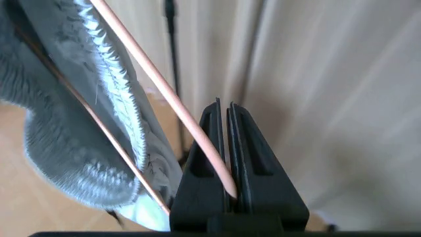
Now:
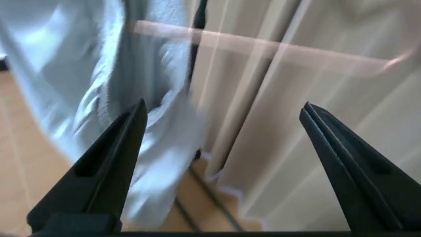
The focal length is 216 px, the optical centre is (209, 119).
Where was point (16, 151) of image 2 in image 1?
[27, 183]
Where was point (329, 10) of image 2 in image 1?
out of view
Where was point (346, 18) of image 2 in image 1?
out of view
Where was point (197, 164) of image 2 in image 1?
hidden
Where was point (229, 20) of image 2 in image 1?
out of view
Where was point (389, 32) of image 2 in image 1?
out of view
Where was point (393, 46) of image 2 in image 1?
out of view
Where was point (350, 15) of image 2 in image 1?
out of view
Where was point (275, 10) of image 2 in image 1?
out of view
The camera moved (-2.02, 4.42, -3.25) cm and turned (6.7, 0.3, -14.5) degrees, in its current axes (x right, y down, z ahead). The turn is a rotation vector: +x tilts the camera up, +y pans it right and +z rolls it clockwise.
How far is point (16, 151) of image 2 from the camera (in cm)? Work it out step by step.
Match in image 1: (27, 183)
Lens distortion: small
Without the rotation = (27, 183) rotated by (-6.7, -0.3, 14.5) degrees = (6, 161)
Parallax in x = 6 - 16 = -10 px
Pixels from centre = 6 - 209 = -203 px
Depth = (focal length * move right - pixels from centre * move ahead) / parallax = (216 * (-2.02) - (-203) * (-3.25)) / (-10) = (-436.32 - 659.75) / (-10) = -1096.07 / (-10) = 109.6 cm
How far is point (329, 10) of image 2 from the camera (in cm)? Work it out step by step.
Match in image 1: out of view, so can't triangulate
Depth by eye ~ 49.6 cm
